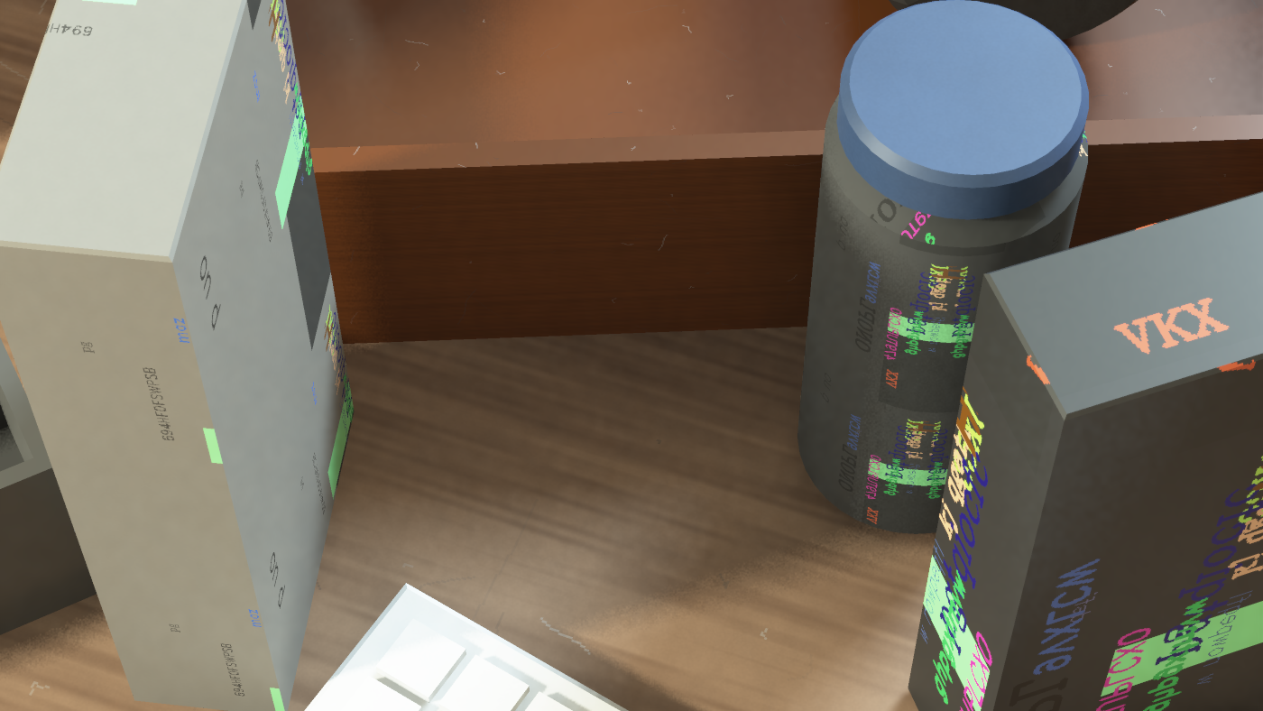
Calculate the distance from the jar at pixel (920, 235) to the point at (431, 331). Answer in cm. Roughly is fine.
around 18 centimeters

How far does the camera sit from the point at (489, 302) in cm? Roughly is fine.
around 69 centimeters

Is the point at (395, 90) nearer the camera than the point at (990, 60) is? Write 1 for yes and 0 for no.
0

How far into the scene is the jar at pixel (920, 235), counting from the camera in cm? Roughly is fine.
around 56 centimeters

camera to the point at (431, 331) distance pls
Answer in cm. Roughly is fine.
around 70 centimeters

